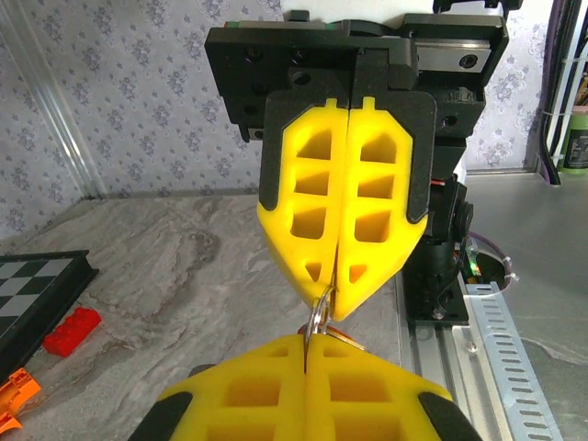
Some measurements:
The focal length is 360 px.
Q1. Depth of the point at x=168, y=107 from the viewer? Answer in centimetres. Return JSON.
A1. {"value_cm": 77.7}

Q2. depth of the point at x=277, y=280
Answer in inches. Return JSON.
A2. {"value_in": 20.6}

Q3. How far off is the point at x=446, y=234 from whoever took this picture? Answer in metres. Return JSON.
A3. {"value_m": 0.404}

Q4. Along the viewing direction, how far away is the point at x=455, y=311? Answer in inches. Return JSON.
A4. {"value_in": 16.7}

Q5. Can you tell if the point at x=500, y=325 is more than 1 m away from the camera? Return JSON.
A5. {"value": false}

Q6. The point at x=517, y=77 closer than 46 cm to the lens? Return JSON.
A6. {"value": false}

